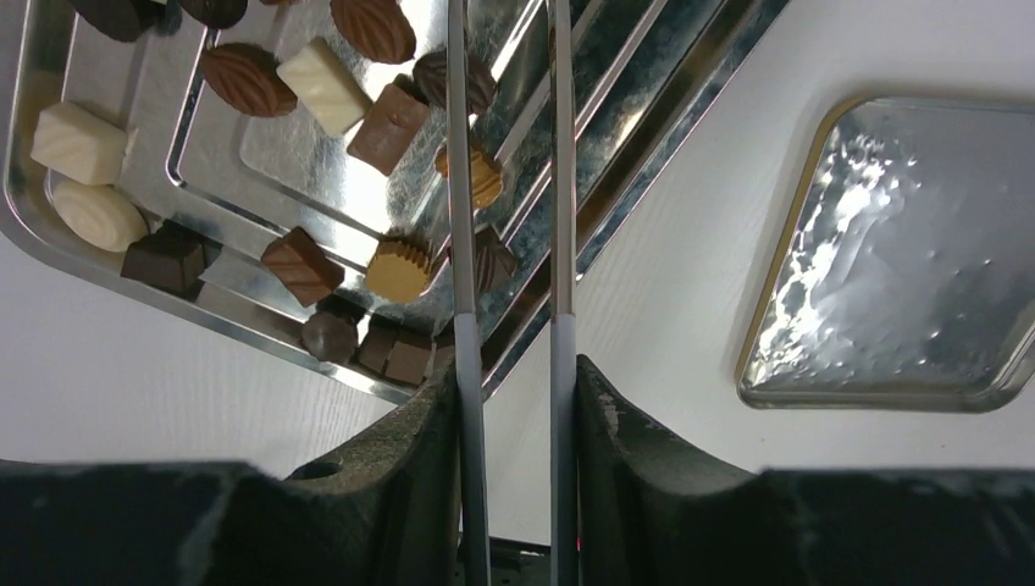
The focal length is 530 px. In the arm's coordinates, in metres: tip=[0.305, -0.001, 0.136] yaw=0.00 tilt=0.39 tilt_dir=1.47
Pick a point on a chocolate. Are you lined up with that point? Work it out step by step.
Chocolate: at (310, 275)
Spot straight below the gripper: (510, 209)
Offset right in the image ~ -0.098 m
Offset up in the image ~ -0.024 m
Image right, in the arm's axes = (cos(yaw), sin(yaw)) = (cos(0.00), sin(0.00)) = (1.000, 0.000)
Image up, in the arm's axes = (-sin(yaw), cos(yaw)) = (0.000, 1.000)
Move = offset right * image right + offset up * image up = -0.098 * (1.000, 0.000) + (-0.024) * (0.000, 1.000) = (-0.098, -0.024) m
Target = tip + move = (0.305, -0.001) + (-0.098, -0.024) = (0.207, -0.025) m
Length of the move = sqrt((-0.098)**2 + (-0.024)**2) = 0.101 m
Lined up (within 0.02 m)? 0.101 >= 0.02, so no
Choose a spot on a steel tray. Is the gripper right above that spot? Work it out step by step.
Steel tray: at (245, 177)
Spot straight below the gripper: (510, 209)
Offset right in the image ~ -0.123 m
Offset up in the image ~ 0.020 m
Image right, in the arm's axes = (cos(yaw), sin(yaw)) = (cos(0.00), sin(0.00)) = (1.000, 0.000)
Image up, in the arm's axes = (-sin(yaw), cos(yaw)) = (0.000, 1.000)
Move = offset right * image right + offset up * image up = -0.123 * (1.000, 0.000) + 0.020 * (0.000, 1.000) = (-0.123, 0.020) m
Target = tip + move = (0.305, -0.001) + (-0.123, 0.020) = (0.182, 0.019) m
Length of the move = sqrt((-0.123)**2 + 0.020**2) = 0.125 m
Lined up (within 0.02 m)? 0.125 >= 0.02, so no
